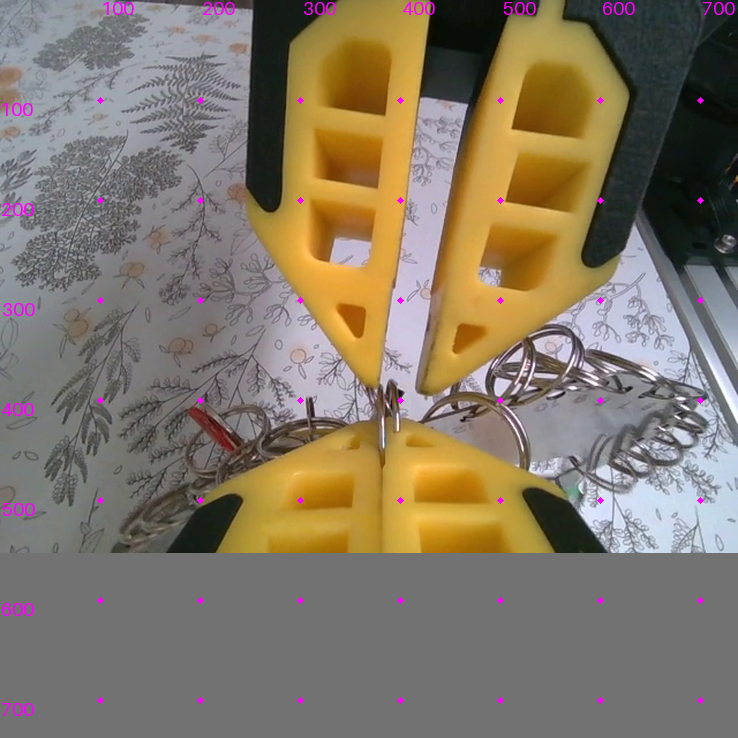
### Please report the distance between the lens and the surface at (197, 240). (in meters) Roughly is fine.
0.30

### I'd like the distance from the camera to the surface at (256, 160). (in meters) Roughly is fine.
0.07

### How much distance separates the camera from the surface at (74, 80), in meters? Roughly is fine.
0.41

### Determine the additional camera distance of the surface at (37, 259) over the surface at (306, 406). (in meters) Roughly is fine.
0.05

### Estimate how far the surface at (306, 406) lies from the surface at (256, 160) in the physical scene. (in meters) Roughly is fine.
0.18

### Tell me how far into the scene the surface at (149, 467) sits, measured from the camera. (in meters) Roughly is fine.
0.22

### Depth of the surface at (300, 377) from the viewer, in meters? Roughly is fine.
0.25

